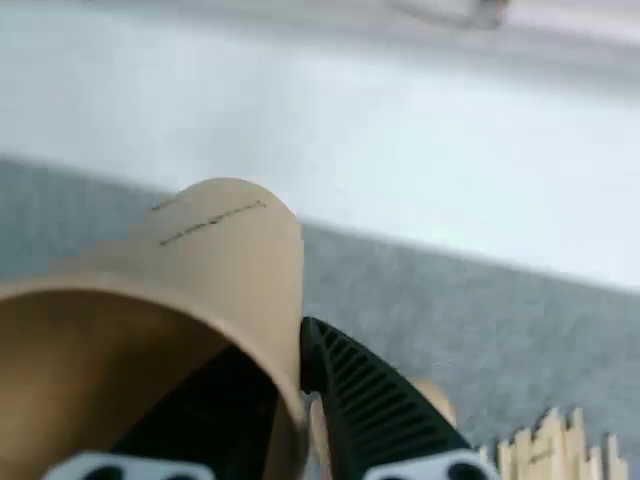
[request] Using depth, how far is the spot at pixel (308, 61) from the spot at pixel (447, 116)?
[reply] About 0.125 m apart.
[request] Give me the depth of the spot at pixel (308, 61).
[reply] 0.375 m or so.
[request] Guess how far the spot at pixel (149, 23) is from the lens.
[reply] 0.384 m, roughly.
[request] Tell me the distance between the spot at pixel (553, 425) and the spot at pixel (304, 108).
[reply] About 0.339 m, straight-line.
[request] Distance of the spot at pixel (304, 108) from the lens?
[reply] That's 0.409 m.
[request] Compare the spot at pixel (553, 425) with the spot at pixel (455, 186): which one is closer to the camera?
[reply] The spot at pixel (553, 425) is closest.
